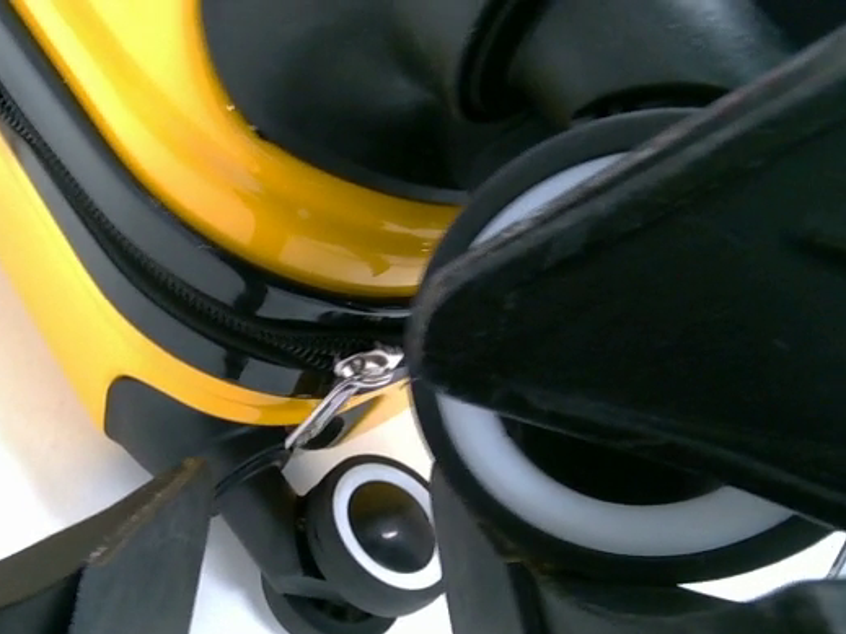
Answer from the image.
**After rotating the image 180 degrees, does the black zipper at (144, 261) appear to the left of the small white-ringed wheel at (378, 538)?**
No

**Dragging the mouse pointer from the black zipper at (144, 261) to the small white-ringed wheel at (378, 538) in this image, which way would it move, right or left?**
Right

